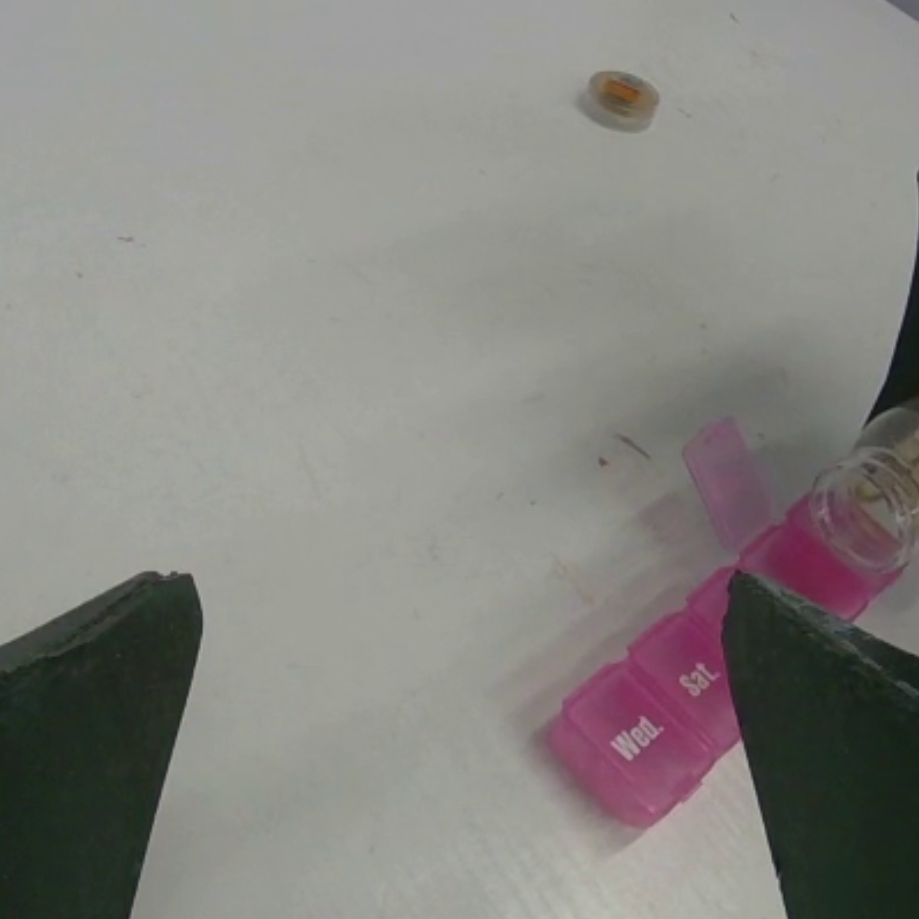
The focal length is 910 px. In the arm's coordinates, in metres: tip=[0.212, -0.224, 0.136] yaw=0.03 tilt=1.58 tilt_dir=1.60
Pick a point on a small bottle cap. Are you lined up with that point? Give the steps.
Small bottle cap: at (620, 97)
Where the gripper would land if lowered straight down: (367, 836)
Error right in the image ≈ 0.103 m
Error up in the image ≈ 0.386 m
Image right, in the arm's axes = (cos(yaw), sin(yaw)) = (cos(0.03), sin(0.03)) = (1.000, 0.030)
Image up, in the arm's axes = (-sin(yaw), cos(yaw)) = (-0.030, 1.000)
Move = error right × image right + error up × image up = 0.103 × (1.000, 0.030) + 0.386 × (-0.030, 1.000) = (0.091, 0.389) m
Goal = tip + move = (0.212, -0.224) + (0.091, 0.389) = (0.303, 0.165) m
Length of the move = √(0.091² + 0.389²) = 0.400 m
Lined up (within 0.02 m)? 0.400 ≥ 0.02, so no
